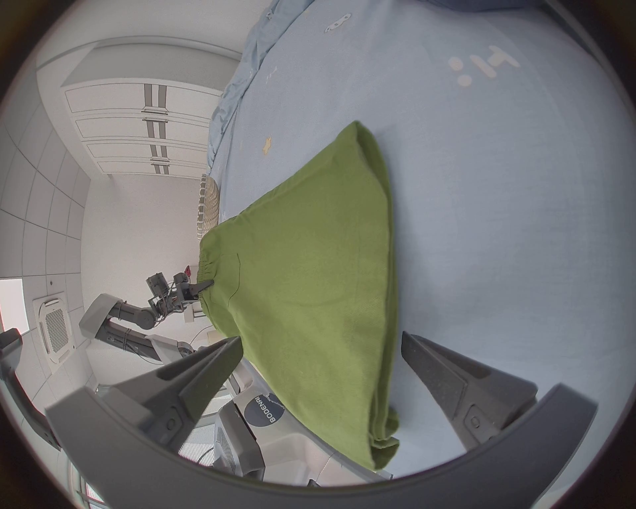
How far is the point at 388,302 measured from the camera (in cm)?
10.2

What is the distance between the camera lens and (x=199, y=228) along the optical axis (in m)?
0.529

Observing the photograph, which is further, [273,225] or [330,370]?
[273,225]

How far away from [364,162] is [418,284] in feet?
0.290

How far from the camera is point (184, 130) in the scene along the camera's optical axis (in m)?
1.106

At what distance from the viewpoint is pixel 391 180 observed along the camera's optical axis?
0.106 m

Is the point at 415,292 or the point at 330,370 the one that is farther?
the point at 330,370

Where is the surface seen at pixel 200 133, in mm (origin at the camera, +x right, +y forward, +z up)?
(-1103, 1210, 1144)

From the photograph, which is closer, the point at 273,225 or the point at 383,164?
the point at 383,164

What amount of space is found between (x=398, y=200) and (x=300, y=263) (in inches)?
3.93

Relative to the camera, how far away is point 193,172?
1.866 meters

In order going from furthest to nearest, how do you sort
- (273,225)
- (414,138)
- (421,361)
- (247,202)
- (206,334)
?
(206,334)
(247,202)
(273,225)
(414,138)
(421,361)

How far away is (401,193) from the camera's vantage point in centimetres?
10.1

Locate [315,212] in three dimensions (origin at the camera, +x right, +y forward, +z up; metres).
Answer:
(-0.002, 0.147, 0.036)

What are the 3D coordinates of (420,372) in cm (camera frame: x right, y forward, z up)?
(5.0, 6.5, -5.7)

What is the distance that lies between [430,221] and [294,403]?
0.223 m

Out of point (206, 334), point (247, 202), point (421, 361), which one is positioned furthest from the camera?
point (206, 334)

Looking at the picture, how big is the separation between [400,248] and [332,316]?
7.4 cm

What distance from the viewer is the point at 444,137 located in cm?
7.5

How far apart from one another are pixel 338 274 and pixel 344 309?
0.027m

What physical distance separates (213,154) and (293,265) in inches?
46.00

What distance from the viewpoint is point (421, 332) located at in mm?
91

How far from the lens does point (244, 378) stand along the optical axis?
0.344m
